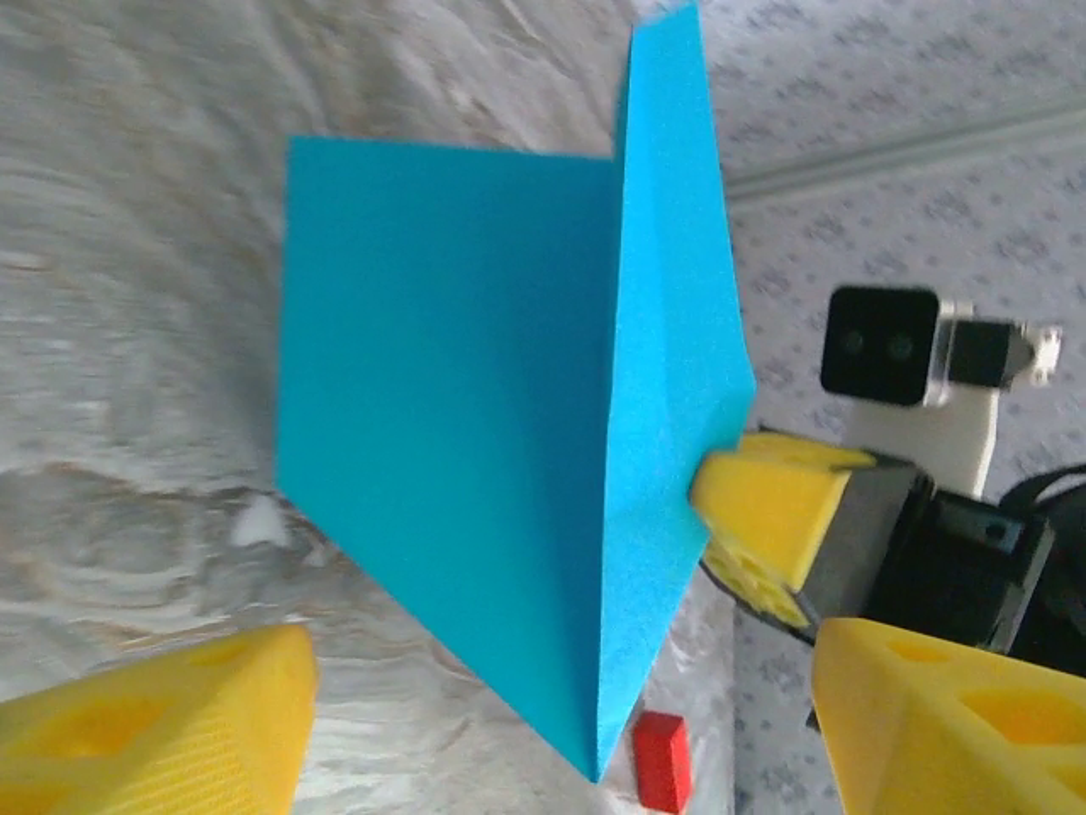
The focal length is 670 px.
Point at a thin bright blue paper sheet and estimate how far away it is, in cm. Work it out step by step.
Position in the image: (515, 369)
Edges: (473, 150), (565, 756)
Size in the image = sqrt((565 - 473)**2 + (756 - 150)**2) = 613 px
Physical size ~ 17.2 cm
Depth = focal length * physical size / size in the image = 670 * 17.2 / 613 = 18.8 cm
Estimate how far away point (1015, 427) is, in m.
0.666
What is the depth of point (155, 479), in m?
0.198
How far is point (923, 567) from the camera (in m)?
0.207
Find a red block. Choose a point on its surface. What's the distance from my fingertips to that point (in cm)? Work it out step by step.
Where the fingertips would meet: at (560, 659), depth ~ 9.3 cm
Red block: at (662, 747), depth ~ 46.3 cm
Ahead = object depth - fingertip depth = 46.3 - 9.3 = 37.0 cm
Right of the fingertips ~ 7.6 cm
Down from the fingertips ~ 20.2 cm
Straight-line distance = sqrt(ahead**2 + right**2 + down**2) = sqrt(37.0**2 + 7.6**2 + 20.2**2) = 42.8 cm
